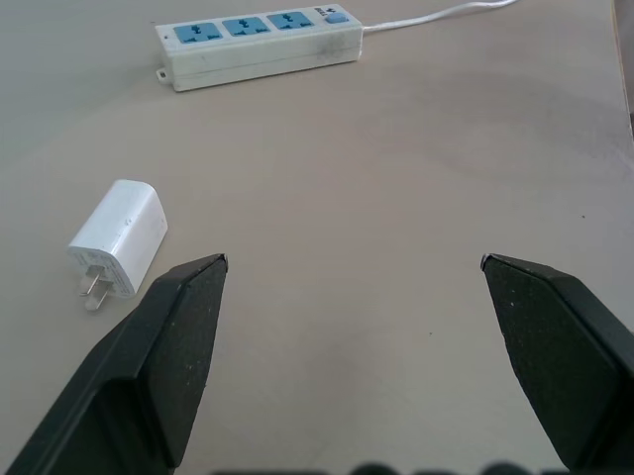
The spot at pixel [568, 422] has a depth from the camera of 2.7 in.
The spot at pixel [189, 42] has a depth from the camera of 11.4 in.
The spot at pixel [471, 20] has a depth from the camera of 17.0 in.
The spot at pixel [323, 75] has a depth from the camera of 13.2 in.
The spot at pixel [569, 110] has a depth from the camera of 13.0 in.
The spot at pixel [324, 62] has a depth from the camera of 13.3 in.
